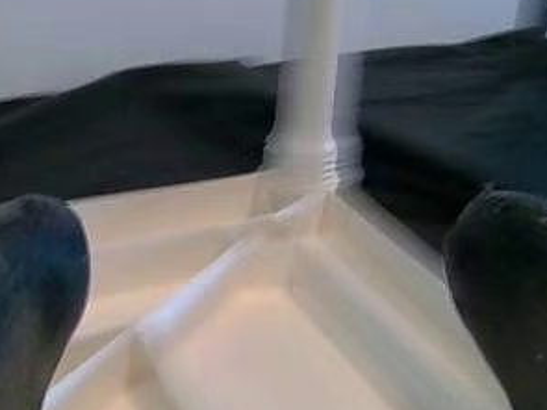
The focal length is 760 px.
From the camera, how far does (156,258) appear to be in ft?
1.286

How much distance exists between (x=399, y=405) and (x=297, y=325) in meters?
0.069

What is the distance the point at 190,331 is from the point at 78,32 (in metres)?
0.428

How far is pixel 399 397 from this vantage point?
0.334m

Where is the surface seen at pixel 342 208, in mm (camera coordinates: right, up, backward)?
(39, -2, -438)

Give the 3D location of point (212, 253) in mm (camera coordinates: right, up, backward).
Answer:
(-33, -26, -408)

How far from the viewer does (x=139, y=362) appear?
0.327 metres

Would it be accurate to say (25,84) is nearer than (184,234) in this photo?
No

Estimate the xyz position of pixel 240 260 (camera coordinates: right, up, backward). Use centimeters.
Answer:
(-1.8, -3.0, -40.9)

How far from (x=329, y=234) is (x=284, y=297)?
0.201ft

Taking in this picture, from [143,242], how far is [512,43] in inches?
24.87

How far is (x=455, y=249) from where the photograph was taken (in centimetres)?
10.3

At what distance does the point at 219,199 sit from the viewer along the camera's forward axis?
44.5 centimetres

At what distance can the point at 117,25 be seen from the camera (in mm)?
712

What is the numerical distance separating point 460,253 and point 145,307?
0.923 ft

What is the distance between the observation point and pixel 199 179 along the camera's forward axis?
0.519m

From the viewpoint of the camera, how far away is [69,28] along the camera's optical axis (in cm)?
69.1

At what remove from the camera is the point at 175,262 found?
0.395 m

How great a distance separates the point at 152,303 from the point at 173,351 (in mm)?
33

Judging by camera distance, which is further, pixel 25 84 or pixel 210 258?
pixel 25 84
